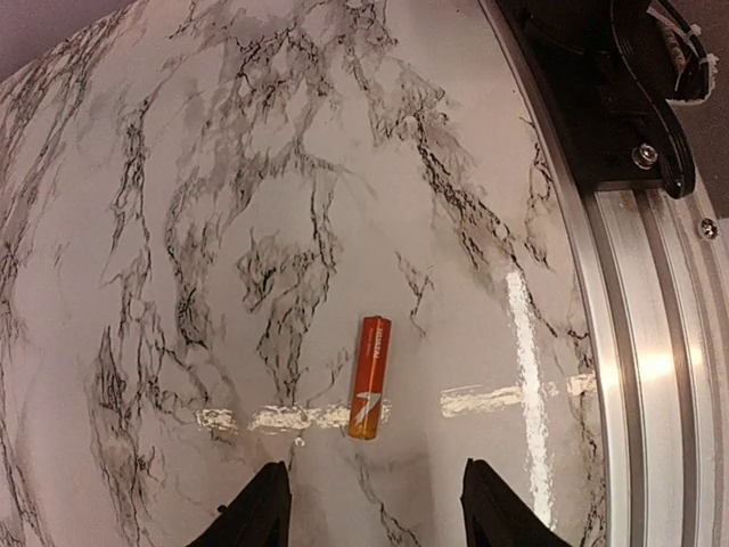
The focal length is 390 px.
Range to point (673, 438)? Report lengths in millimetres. 115
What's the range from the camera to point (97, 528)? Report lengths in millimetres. 130
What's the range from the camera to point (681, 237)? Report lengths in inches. 5.3
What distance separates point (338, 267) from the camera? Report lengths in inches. 5.9
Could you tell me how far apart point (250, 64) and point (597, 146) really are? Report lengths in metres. 0.186
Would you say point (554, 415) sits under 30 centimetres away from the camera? yes
